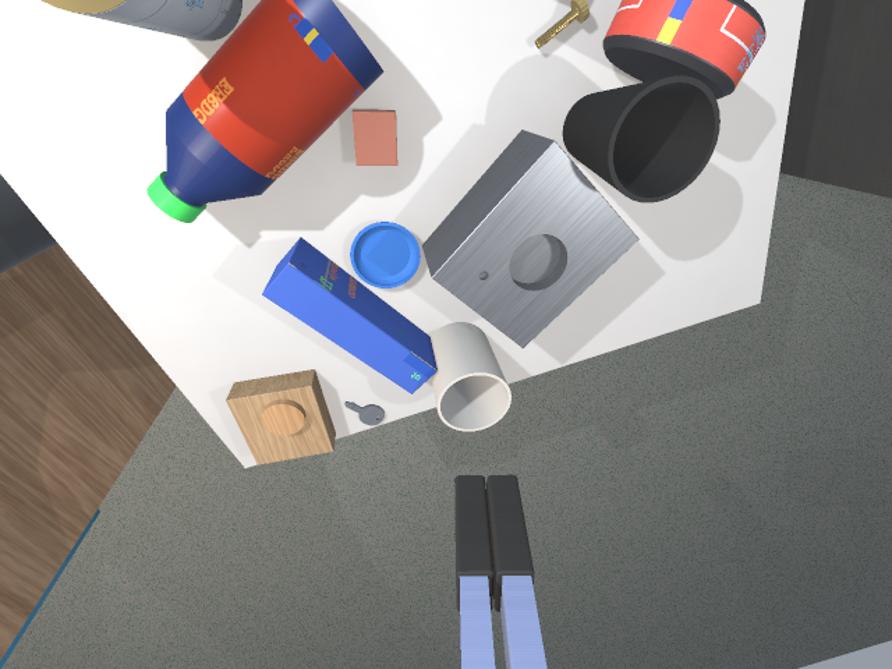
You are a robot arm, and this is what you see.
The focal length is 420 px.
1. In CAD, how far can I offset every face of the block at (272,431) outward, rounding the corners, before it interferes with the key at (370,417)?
About 0.018 metres
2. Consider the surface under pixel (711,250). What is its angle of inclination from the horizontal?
About 0 deg
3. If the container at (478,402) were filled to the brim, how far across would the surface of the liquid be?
About 0.055 metres
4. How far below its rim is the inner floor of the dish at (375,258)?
About 0.007 metres
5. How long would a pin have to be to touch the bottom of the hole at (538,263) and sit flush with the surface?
About 0.013 metres
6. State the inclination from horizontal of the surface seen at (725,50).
About 4 deg
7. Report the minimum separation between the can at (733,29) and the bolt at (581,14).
About 0.015 metres
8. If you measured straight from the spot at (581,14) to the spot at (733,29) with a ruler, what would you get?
About 0.091 metres
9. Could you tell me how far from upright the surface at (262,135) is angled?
About 67 deg
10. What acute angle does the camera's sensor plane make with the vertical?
About 58 deg
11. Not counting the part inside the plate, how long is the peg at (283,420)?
About 0.007 metres
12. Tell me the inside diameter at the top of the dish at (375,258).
About 0.050 metres
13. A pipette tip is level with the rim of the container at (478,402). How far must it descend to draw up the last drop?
About 0.077 metres
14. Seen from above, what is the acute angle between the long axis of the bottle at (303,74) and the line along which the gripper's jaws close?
About 37 deg
